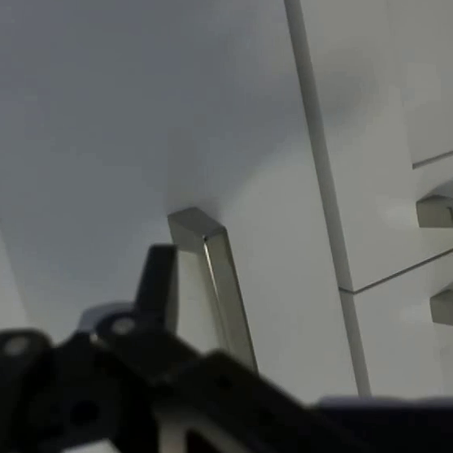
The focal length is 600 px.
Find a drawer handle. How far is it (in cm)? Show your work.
Location: (223, 297)
Endpoints: (187, 208), (256, 364)
Size in the image = sqrt((256 - 187)^2 + (364 - 208)^2) = 171 px
Real size ≈ 7.7 cm
Depth = focal length * real size / size in the image = 600 * 7.7 / 171 = 27.0 cm
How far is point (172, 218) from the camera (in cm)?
27.6
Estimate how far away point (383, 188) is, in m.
0.34
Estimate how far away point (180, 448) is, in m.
0.10
